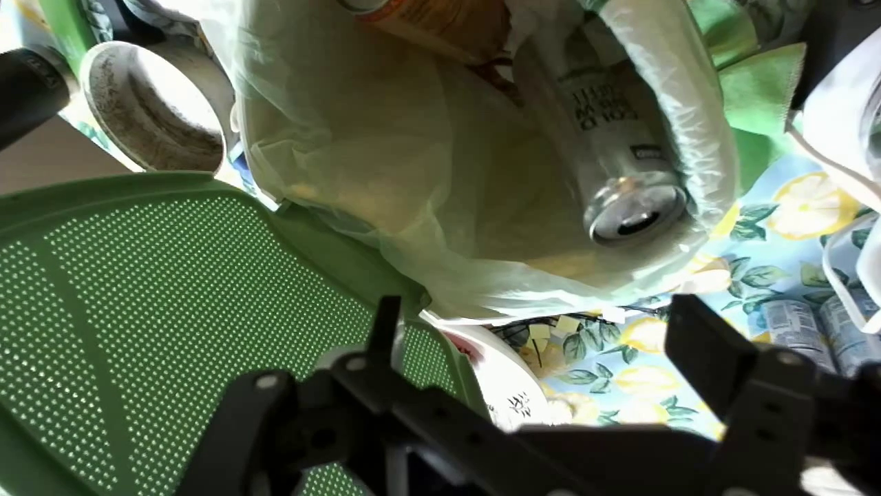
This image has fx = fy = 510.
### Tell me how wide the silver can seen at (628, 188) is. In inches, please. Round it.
roughly 2 inches

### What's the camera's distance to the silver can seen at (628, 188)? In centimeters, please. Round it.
roughly 26 centimeters

